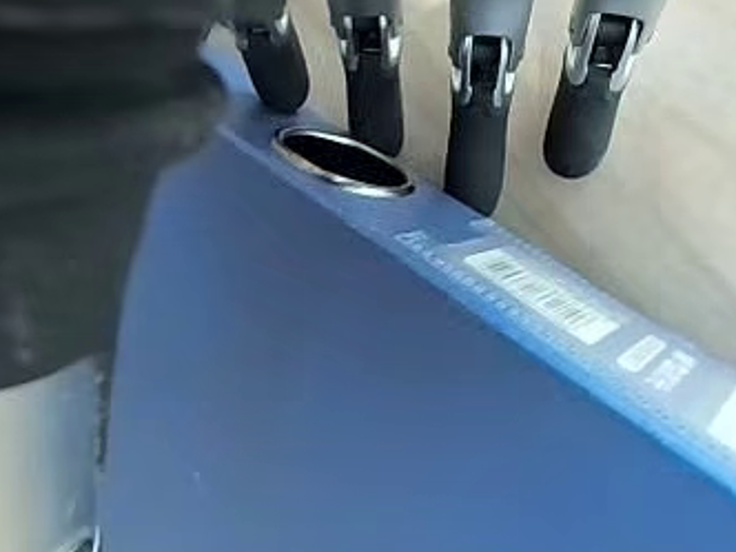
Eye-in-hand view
Operator: distance camera point (94, 282)
(1) 6.5 centimetres
(2) 2.0 centimetres
(3) 3.6 centimetres
Robot: (1)
Operator: How far back from the lens is point (318, 313)?
(1) 12.6 centimetres
(2) 18.6 centimetres
(3) 8.5 centimetres
(4) 27.4 centimetres
Robot: (1)
Operator: Which lies at the greater depth: point (513, 326) or point (253, 72)?
(1) point (513, 326)
(2) point (253, 72)
Robot: (2)
Operator: Point (581, 114) is less than 8 centimetres from camera, true?
(1) Yes
(2) No
Robot: (2)
